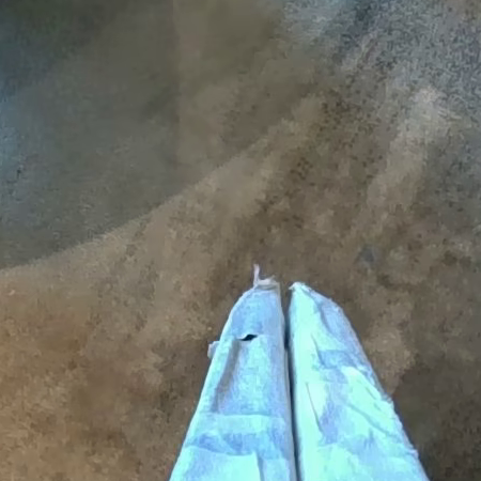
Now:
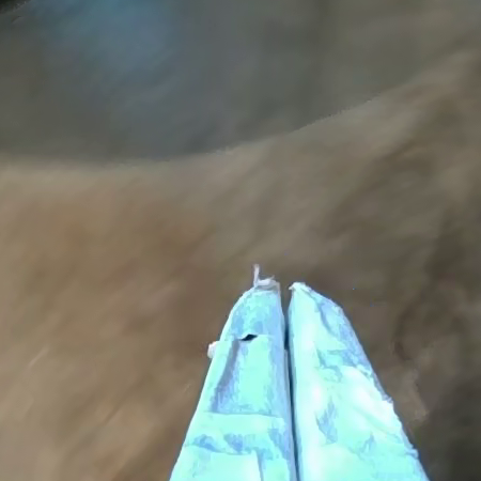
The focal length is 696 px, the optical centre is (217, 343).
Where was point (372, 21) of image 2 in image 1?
[216, 85]
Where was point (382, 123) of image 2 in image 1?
[244, 183]
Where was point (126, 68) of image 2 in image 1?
out of view
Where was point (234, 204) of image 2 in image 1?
[115, 289]
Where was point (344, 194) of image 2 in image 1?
[220, 259]
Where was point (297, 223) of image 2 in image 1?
[180, 297]
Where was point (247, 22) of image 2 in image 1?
[94, 109]
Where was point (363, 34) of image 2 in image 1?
[210, 99]
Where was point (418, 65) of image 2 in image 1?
[268, 120]
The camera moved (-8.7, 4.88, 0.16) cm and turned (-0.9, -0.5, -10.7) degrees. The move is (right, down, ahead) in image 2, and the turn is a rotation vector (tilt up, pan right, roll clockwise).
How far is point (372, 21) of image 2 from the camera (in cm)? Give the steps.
Match in image 1: (216, 85)
Lens distortion: small
With the camera's turn undone = (216, 85) rotated by (0.9, 0.5, 10.7) degrees = (271, 77)
Shift in x = 271 − 372 = -101 px
Pixels from centre = 271 − 217 = 54 px
Depth = (focal length × move right − pixels from centre × move ahead) ÷ shift = (696 × (-8.7) − 54 × 0.16) ÷ (-101) = (-6055.2 − 8.64) ÷ (-101) = -6063.84 ÷ (-101) = 60.0 cm
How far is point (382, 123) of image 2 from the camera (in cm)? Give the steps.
Match in image 1: (244, 183)
Lens distortion: small
With the camera's turn undone = (244, 183) rotated by (0.9, 0.5, 10.7) degrees = (281, 180)
Shift in x = 281 − 382 = -101 px
Pixels from centre = 281 − 217 = 64 px
Depth = (focal length × move right − pixels from centre × move ahead) ÷ shift = (696 × (-8.7) − 64 × 0.16) ÷ (-101) = (-6055.2 − 10.24) ÷ (-101) = -6065.44 ÷ (-101) = 60.1 cm
